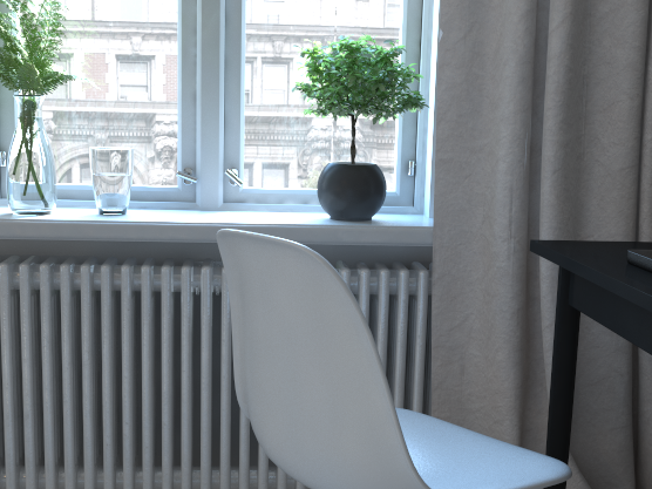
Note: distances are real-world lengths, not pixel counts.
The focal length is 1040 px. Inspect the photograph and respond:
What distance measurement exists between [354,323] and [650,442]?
110 centimetres

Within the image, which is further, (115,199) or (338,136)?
(338,136)

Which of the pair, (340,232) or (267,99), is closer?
(340,232)

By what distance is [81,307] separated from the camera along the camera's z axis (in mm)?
2245

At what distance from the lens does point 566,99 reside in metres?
2.11

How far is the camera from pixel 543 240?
6.50 ft

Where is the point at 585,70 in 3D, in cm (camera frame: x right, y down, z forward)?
(53, -35, 217)

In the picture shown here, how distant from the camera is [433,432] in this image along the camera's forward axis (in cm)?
183

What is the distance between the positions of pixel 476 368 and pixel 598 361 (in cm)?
26

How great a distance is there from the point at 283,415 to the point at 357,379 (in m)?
0.17

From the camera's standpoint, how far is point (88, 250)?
2.37m

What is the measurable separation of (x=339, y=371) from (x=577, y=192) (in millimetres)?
951

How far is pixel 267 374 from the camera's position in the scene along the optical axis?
154 cm

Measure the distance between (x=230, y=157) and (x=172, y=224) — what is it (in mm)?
333

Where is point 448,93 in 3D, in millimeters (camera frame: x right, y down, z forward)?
(253, -311, 2179)

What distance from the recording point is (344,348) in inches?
55.5

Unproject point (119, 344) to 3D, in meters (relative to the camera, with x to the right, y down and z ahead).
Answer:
(-0.48, 0.23, 2.41)

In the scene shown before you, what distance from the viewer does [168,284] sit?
2.25 m

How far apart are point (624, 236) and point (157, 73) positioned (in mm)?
1118

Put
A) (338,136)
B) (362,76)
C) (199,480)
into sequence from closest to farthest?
(362,76) < (199,480) < (338,136)

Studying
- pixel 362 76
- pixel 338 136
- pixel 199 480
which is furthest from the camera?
pixel 338 136

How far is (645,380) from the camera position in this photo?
2198mm
